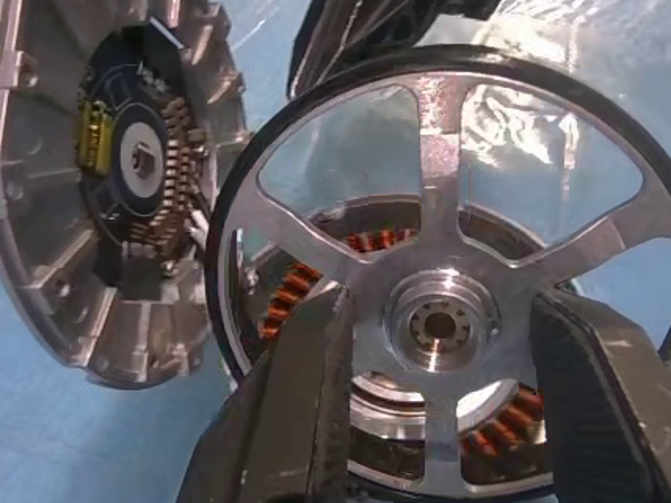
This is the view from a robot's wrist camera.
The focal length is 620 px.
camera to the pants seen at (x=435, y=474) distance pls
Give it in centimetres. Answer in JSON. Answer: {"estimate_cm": null}
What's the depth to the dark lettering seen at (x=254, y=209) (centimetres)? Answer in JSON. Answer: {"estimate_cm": null}
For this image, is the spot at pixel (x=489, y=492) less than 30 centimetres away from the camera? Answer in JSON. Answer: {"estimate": true}
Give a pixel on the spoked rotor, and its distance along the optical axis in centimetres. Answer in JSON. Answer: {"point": [458, 245], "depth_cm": 9.3}
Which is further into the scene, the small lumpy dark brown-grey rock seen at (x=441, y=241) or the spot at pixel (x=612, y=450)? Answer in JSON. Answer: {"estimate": null}
